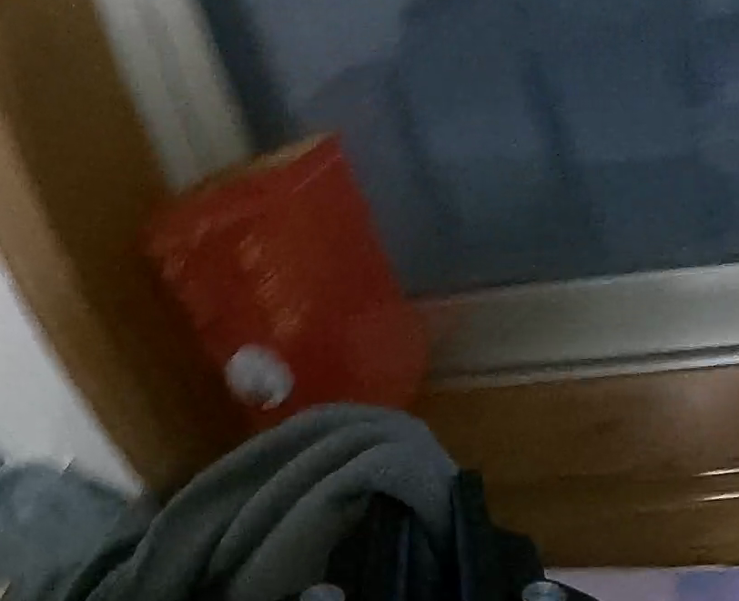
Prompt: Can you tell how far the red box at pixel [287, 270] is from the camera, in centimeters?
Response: Around 31.0cm.

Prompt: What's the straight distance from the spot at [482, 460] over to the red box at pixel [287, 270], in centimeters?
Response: About 15.5cm apart.

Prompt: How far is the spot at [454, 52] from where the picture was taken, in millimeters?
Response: It's about 313mm away.

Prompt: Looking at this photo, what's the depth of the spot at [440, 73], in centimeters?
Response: Around 32.3cm.

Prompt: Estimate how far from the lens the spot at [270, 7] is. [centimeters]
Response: 33.7cm from the camera.

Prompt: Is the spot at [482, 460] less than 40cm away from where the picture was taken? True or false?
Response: True

